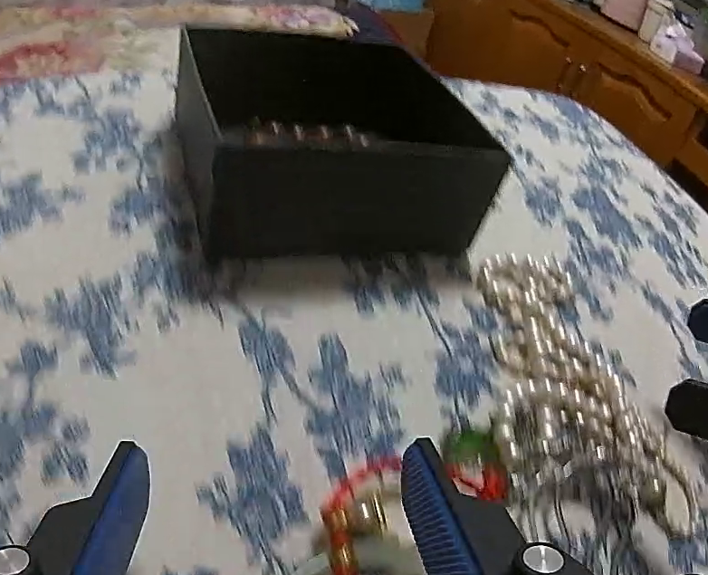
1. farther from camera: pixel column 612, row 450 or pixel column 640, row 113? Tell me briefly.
Pixel column 640, row 113 is the more distant one.
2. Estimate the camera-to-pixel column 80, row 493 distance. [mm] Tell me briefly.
The depth is 137 millimeters.
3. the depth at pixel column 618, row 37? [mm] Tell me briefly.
About 1320 millimeters from the camera.
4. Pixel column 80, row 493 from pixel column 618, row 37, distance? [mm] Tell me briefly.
approx 1630 millimeters
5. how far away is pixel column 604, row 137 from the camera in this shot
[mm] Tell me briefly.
The camera is 466 millimeters from pixel column 604, row 137.
